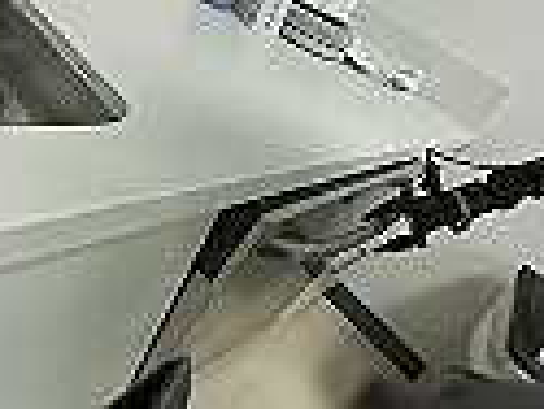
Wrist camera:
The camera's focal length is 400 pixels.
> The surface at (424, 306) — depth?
~1.53 metres
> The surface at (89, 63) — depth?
~0.44 metres
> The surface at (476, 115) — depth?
~1.31 metres
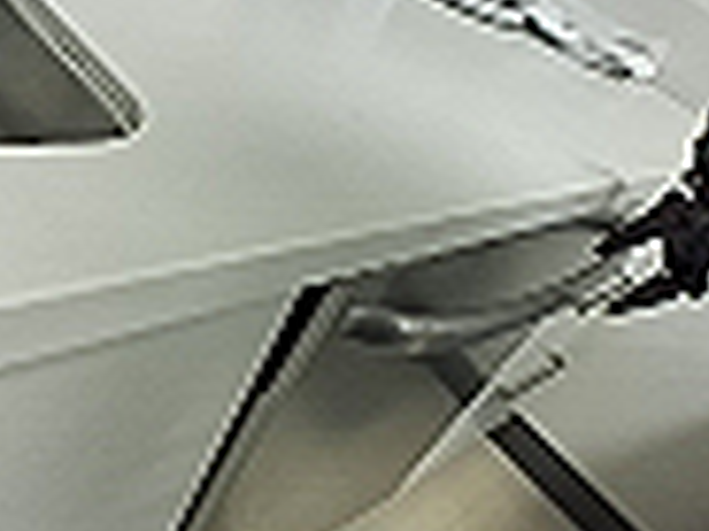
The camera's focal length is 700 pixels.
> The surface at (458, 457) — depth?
~1.67 metres
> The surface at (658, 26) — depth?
~1.34 metres
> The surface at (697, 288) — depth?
~0.69 metres
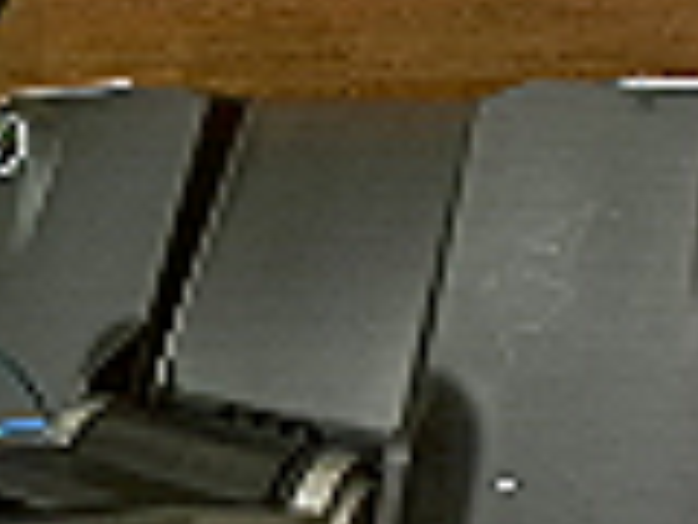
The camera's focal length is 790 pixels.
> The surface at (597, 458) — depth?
~0.42 metres
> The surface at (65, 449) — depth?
~0.38 metres
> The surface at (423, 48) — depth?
~0.71 metres
